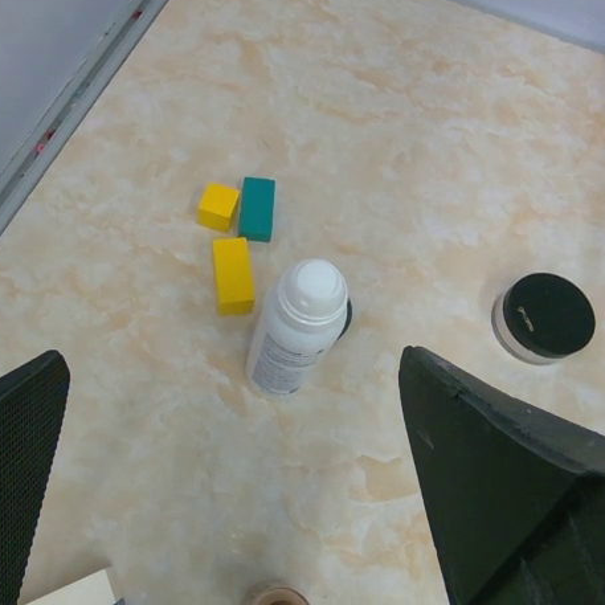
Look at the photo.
- distance from camera to the white bottle: 27 cm
- the black round compact near (540, 313) depth from viewpoint: 40 cm
- the black round compact near (540, 313) est. width: 7 cm
